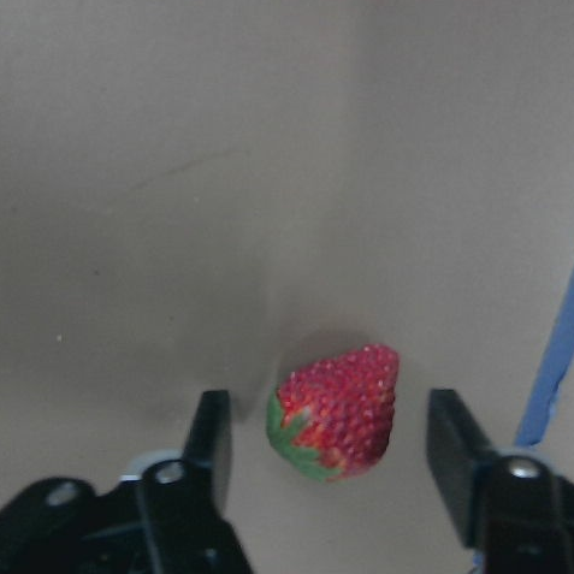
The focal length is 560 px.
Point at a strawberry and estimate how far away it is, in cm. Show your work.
Location: (330, 414)
Endpoints: (268, 403), (391, 417)
Span in pixels = √((391 - 268)² + (417 - 403)²) = 124 px
Actual span ≈ 3.1 cm
Distance from the camera = focal length · actual span / span in pixels = 560 · 3.1 / 124 = 14.0 cm
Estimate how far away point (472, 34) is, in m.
0.121
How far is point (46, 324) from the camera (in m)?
0.138
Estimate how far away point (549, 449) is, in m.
0.183
